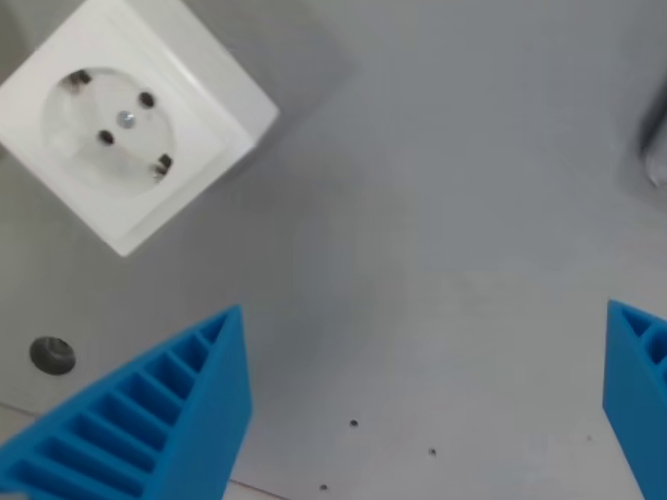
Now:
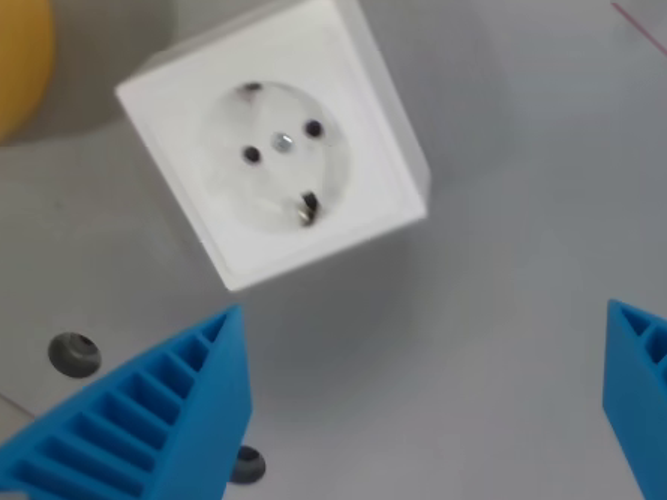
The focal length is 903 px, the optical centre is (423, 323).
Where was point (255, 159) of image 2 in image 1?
[110, 140]
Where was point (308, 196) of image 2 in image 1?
[163, 159]
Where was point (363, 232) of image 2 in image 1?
[208, 173]
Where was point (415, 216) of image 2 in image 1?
[247, 148]
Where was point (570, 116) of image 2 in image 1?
[379, 24]
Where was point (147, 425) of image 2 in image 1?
on the gripper
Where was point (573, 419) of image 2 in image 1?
[488, 296]
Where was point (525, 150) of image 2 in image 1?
[352, 66]
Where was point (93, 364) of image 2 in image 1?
[72, 362]
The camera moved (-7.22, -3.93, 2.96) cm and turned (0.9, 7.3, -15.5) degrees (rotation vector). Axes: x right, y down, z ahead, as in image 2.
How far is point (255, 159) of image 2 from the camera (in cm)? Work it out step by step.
In image 1: (110, 140)
Lens distortion: small
With the camera's turn undone = (110, 140) rotated by (-0.9, -7.3, 15.5) degrees = (40, 49)
Disparity in x = 40 − 255 = -215 px
Pixels from centre = 40 − 423 = -383 px
Depth = (focal length × move right − pixels from centre × move ahead) / disparity = (903 × (-7.22) − (-383) × 2.96) / (-215) = (-6519.66 − (-1133.68)) / (-215) = -5385.98 / (-215) = 25.1 cm
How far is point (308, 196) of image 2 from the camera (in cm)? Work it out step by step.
In image 1: (163, 159)
Lens distortion: small
With the camera's turn undone = (163, 159) rotated by (-0.9, -7.3, 15.5) degrees = (90, 85)
Disparity in x = 90 − 308 = -218 px
Pixels from centre = 90 − 423 = -333 px
Depth = (focal length × move right − pixels from centre × move ahead) / disparity = (903 × (-7.22) − (-333) × 2.96) / (-218) = (-6519.66 − (-985.68)) / (-218) = -5533.98 / (-218) = 25.4 cm
